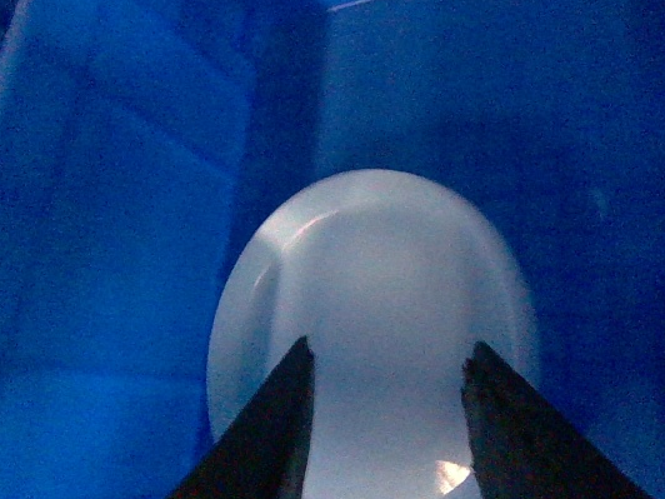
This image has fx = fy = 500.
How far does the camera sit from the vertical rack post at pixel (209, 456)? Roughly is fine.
I can't spot any vertical rack post.

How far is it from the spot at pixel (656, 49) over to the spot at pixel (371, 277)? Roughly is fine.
19 cm

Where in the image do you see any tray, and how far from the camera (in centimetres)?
(371, 267), 28 cm

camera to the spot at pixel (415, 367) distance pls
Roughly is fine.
26 cm

